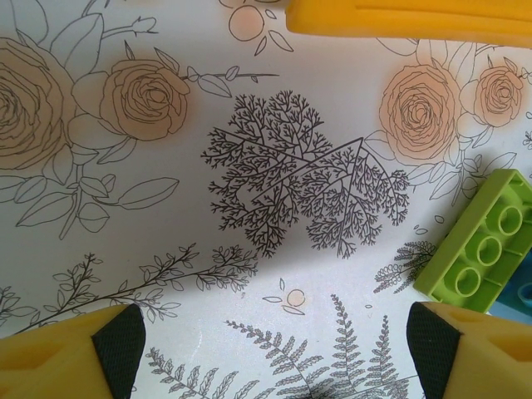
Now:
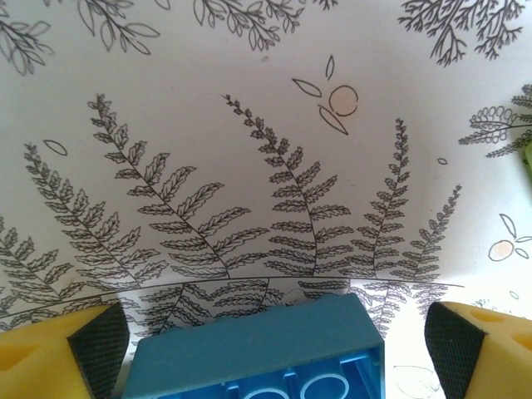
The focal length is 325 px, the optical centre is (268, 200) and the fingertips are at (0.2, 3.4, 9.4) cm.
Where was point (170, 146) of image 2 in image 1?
[199, 361]
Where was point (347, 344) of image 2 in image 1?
out of view
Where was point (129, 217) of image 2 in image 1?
out of view
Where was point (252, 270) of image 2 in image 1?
out of view
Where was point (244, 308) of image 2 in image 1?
out of view
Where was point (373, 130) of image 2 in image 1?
[319, 306]
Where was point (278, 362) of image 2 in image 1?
out of view
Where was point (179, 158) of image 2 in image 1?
[206, 365]
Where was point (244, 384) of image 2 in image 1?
out of view
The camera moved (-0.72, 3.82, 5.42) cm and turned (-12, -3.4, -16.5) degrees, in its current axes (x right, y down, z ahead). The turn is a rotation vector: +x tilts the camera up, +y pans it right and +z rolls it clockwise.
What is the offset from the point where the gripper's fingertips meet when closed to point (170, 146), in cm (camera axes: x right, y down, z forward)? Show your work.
In image 1: (199, 361)
Lens distortion: small
Without the rotation = (199, 361) rotated by (12, 3.4, 16.5) degrees = (193, 262)
Disparity in y = 262 − 146 = 116 px
Pixels from centre = 262 − 200 = 62 px
Depth = (focal length × move down − pixels from centre × move ahead) / disparity = (325 × 3.82 − 62 × 5.42) / 116 = (1241.5 − 336.04) / 116 = 905.46 / 116 = 7.8 cm
Right of the camera = (x − centre x) × depth / focal length = (170 − 268) × 7.8 / 325 = -2.4 cm
Down from the camera = (y − centre y) × depth / focal length = (146 − 200) × 7.8 / 325 = -1.3 cm
Offset = (right, down, depth) − fingertips = (-2.4, -1.3, 7.8) − (0.2, 3.4, 9.4) = (-2.6, -4.7, -1.6) cm
Between the fingers? no
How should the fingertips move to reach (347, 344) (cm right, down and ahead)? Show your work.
In image 1: out of view, so can't triangulate
Depth ≈ 8.2 cm
Right of the camera = (x − centre x) × depth / focal length = (347 − 268) × 8.2 / 325 = 2.0 cm
Down from the camera = (y − centre y) × depth / focal length = (344 − 200) × 8.2 / 325 = 3.6 cm
Offset = (right, down, depth) − fingertips = (2.0, 3.6, 8.2) − (0.2, 3.4, 9.4) = (1.8, 0.2, -1.2) cm
Between the fingers? yes
